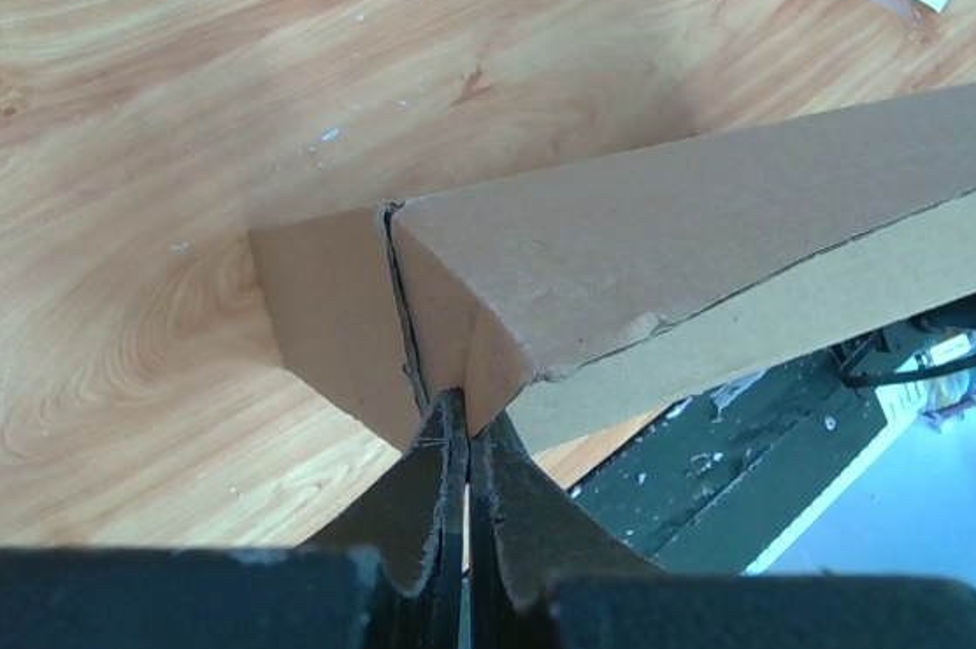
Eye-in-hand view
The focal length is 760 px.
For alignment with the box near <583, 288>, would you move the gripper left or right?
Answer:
right
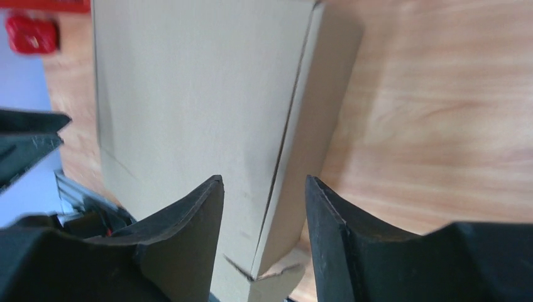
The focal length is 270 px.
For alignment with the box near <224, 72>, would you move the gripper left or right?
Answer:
left
